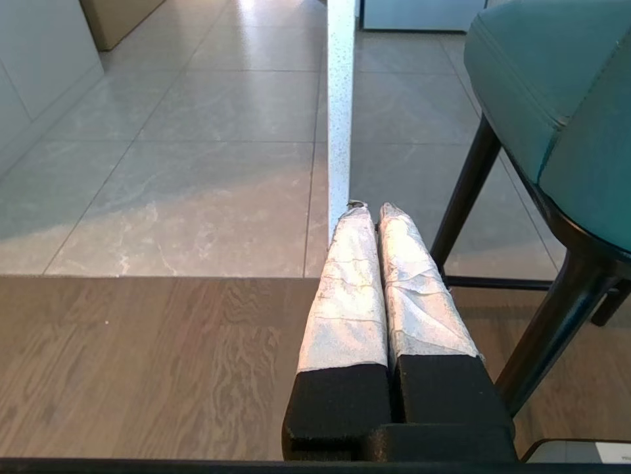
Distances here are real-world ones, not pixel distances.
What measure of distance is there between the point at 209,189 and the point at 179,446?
0.731 metres

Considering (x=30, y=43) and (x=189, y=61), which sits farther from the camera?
(x=189, y=61)

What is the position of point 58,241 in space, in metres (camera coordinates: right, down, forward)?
(-0.644, 0.012, 1.099)

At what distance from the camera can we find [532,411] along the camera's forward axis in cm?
75.4

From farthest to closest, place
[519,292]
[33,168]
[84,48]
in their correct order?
[84,48] → [33,168] → [519,292]

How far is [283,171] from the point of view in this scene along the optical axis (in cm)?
133.3

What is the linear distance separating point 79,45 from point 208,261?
118.6 cm

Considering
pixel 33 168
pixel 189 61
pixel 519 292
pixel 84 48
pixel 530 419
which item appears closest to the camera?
pixel 530 419

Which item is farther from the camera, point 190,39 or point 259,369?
point 190,39

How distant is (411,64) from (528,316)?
4.548 feet

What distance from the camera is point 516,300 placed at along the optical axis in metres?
0.937

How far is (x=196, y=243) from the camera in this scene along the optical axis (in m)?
1.093

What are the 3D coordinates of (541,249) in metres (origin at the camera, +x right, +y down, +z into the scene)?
(0.573, 0.031, 1.054)

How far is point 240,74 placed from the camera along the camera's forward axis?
1.866 m

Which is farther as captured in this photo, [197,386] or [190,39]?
[190,39]

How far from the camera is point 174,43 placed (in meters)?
2.137

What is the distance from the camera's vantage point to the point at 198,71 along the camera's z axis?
1892 mm

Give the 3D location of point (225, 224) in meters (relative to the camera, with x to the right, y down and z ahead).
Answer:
(-0.236, -0.031, 1.147)

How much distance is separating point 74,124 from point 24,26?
1.043 feet

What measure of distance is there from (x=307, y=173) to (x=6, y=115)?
915 mm

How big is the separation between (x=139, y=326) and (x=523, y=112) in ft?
2.731

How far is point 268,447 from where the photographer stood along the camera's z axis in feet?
2.384

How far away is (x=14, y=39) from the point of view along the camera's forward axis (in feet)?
4.416
